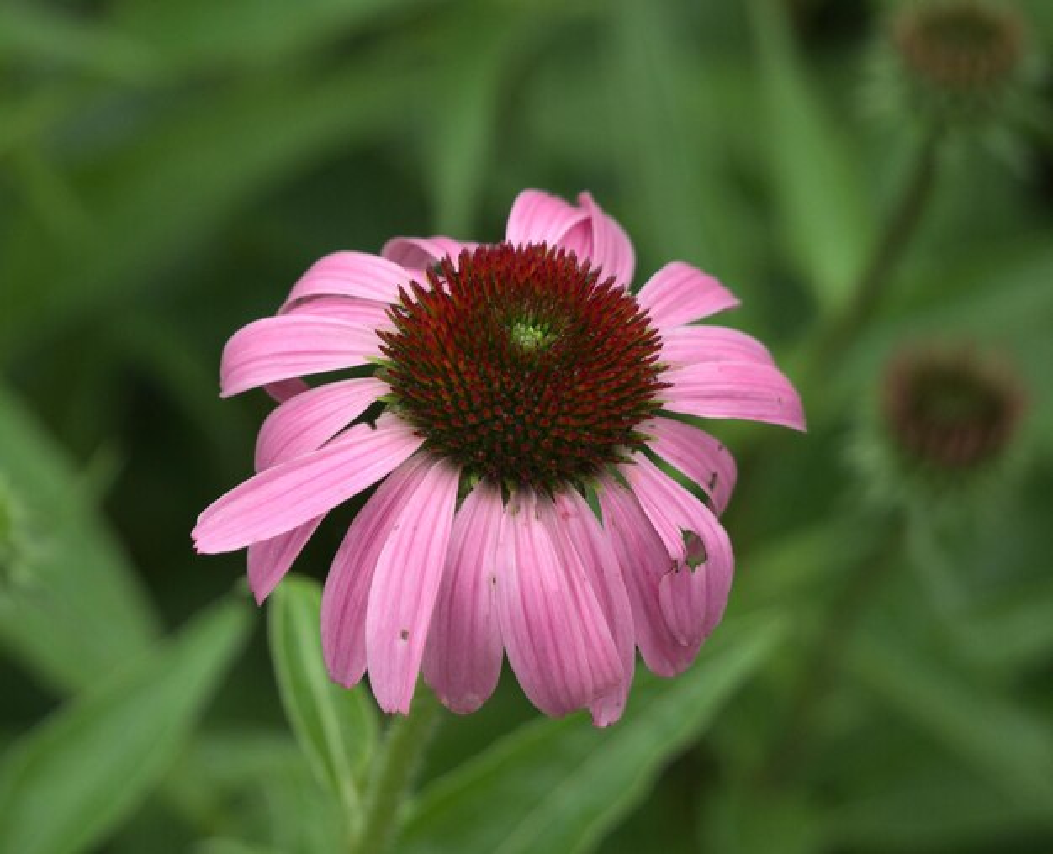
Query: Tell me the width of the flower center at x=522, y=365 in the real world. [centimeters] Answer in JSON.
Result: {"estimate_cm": 3.7}
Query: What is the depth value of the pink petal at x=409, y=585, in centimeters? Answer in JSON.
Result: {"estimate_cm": 28.0}
